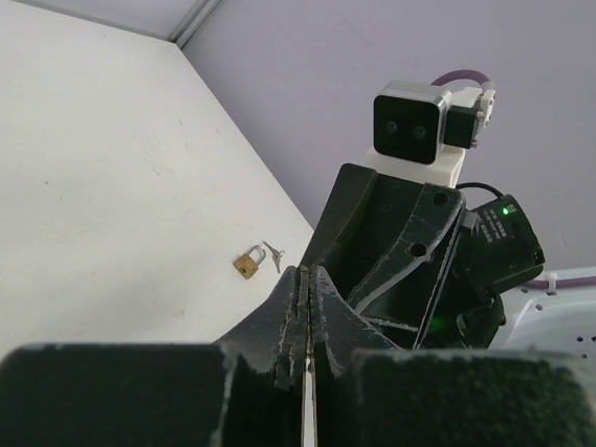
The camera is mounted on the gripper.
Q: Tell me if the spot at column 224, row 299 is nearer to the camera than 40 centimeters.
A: nope
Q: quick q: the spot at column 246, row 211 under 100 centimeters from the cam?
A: yep
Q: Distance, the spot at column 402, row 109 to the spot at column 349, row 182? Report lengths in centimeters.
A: 5.3
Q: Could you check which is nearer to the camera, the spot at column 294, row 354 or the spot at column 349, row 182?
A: spot at column 294, row 354
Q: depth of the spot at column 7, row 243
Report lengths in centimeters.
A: 35.6
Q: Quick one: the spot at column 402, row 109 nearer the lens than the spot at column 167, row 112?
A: yep
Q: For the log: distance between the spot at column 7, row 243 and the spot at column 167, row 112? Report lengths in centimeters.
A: 36.7
